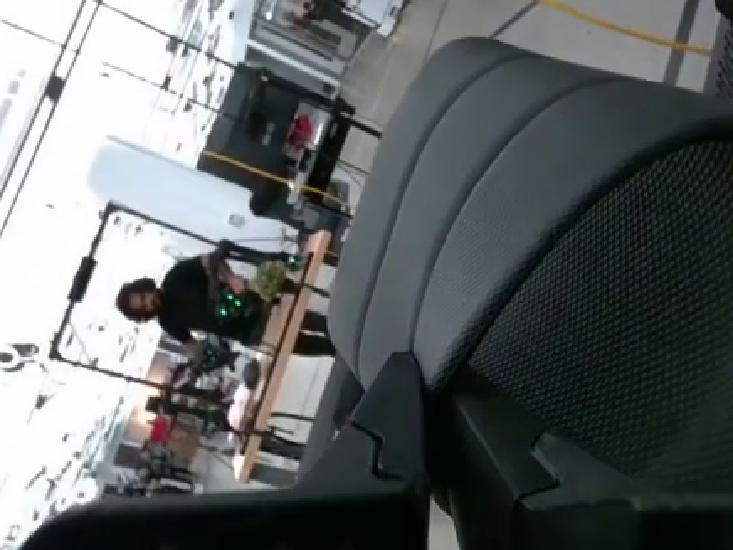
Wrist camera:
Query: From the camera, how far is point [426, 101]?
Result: Maybe 4.6 inches.
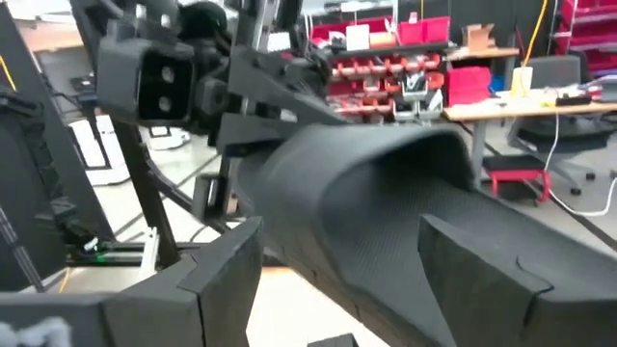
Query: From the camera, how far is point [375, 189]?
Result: Maybe 6.7 inches.
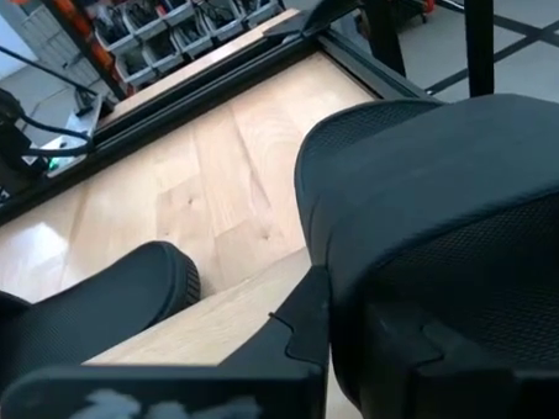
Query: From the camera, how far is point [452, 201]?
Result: Maybe 3.3 inches.
